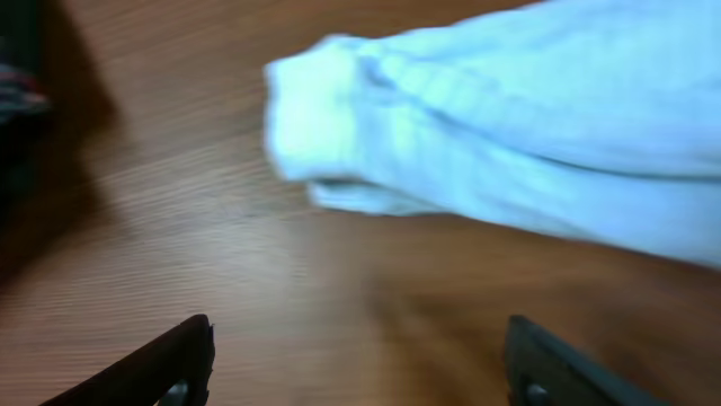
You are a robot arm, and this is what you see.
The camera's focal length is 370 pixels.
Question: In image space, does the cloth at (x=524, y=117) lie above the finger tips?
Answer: yes

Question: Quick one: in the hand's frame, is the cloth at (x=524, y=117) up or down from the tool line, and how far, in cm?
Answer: 4.2 up

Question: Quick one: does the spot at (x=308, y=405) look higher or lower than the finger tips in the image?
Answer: lower

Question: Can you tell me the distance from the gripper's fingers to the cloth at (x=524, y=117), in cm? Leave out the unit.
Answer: 9.5

